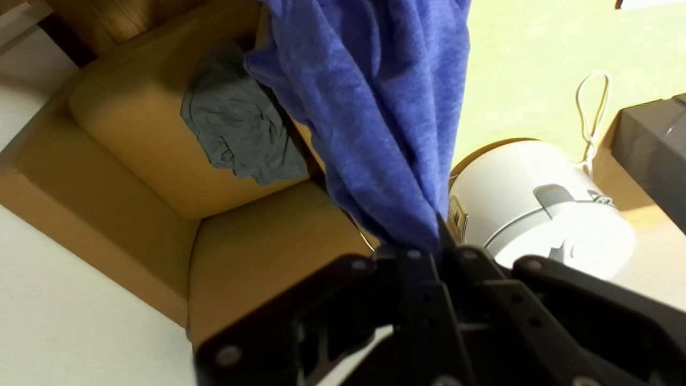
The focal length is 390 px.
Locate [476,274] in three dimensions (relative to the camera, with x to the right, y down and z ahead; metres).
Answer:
(0.038, 0.024, 0.115)

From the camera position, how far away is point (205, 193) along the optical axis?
3.996 ft

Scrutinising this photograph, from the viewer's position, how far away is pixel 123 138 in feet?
3.450

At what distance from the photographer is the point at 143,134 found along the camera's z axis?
104.6cm

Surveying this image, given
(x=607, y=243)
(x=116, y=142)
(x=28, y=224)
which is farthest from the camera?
(x=116, y=142)

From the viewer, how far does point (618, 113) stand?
0.798m

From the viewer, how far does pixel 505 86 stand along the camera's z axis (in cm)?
72.6

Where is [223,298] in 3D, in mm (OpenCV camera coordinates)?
(-341, 291, 1096)

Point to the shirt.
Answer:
(386, 107)

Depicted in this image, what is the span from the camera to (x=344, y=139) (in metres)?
0.150

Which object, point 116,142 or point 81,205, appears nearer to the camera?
point 81,205

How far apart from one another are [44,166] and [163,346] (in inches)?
22.45

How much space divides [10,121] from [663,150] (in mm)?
1437

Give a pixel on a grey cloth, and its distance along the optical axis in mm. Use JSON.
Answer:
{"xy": [241, 118], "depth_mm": 939}

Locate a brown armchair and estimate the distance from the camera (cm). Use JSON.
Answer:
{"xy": [139, 145], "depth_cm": 106.7}

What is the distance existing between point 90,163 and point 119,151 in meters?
0.084

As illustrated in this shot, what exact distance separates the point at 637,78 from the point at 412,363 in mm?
898

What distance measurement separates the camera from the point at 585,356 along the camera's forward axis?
0.248 ft

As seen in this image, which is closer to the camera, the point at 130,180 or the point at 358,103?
the point at 358,103

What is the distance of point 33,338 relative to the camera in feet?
2.715
